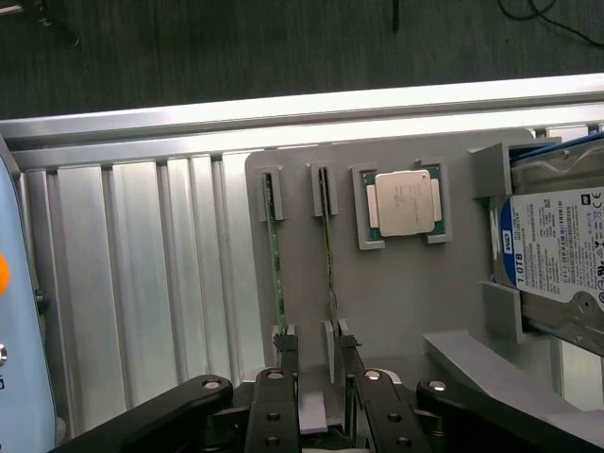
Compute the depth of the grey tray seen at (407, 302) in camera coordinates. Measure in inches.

~10.4 in.

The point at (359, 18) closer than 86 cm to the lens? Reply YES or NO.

NO.

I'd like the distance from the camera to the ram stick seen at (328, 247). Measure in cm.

~25.0 cm.

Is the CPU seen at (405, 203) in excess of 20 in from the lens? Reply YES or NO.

NO.

